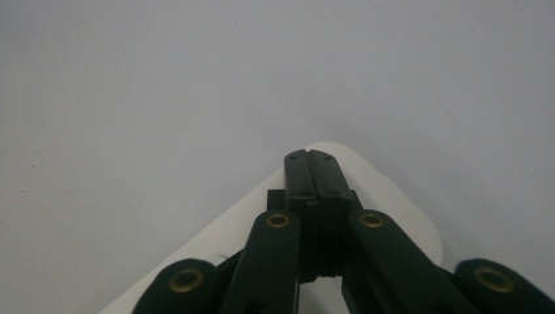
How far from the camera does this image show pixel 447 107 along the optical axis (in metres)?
0.164

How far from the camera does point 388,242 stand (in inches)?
2.47

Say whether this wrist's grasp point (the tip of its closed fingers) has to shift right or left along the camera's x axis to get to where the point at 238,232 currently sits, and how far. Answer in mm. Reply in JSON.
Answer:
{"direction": "left", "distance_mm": 23}

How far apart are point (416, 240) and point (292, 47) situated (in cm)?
14.0

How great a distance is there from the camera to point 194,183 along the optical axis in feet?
0.490

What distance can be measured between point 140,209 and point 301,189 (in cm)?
10.1

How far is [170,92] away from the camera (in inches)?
6.93

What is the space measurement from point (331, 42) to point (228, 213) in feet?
0.452

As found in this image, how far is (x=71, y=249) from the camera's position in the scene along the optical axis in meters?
0.137

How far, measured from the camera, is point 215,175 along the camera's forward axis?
0.495 ft

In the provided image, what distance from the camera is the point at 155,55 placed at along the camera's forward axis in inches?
7.48

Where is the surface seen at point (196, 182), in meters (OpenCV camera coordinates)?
(-0.042, 0.013, 0.150)

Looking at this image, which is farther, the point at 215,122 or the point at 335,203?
the point at 215,122

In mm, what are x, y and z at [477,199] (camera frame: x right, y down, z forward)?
(100, 21, 140)

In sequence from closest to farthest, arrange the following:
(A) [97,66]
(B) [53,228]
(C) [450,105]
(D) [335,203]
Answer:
(D) [335,203]
(B) [53,228]
(C) [450,105]
(A) [97,66]

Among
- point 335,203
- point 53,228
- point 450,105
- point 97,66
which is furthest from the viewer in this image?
point 97,66

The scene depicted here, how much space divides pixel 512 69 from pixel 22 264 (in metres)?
0.289

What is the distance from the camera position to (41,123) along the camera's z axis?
17.0 cm

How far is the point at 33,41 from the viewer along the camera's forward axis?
0.659ft

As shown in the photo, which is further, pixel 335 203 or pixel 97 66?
pixel 97 66

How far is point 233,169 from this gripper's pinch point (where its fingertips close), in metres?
0.051

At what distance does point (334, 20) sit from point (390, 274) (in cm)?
18.7

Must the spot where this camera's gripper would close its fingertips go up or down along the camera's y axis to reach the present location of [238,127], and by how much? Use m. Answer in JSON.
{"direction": "up", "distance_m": 0.026}

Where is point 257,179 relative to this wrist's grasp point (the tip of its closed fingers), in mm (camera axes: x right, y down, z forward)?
(-19, 3, 37)

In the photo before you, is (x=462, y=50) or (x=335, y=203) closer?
(x=335, y=203)

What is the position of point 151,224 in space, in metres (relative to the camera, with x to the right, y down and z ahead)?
(-0.062, 0.033, 0.141)

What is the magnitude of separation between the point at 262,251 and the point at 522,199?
0.148 meters
